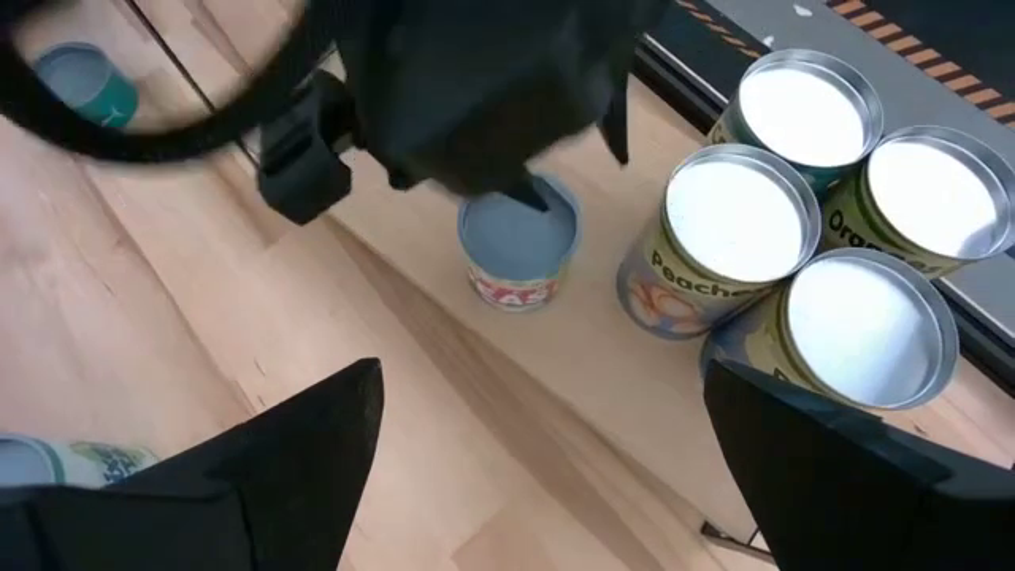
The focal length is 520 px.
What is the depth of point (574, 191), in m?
0.343
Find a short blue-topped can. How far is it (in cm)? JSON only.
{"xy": [516, 245], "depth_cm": 26.9}
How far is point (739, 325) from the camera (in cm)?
25.9
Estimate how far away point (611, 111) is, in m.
0.206
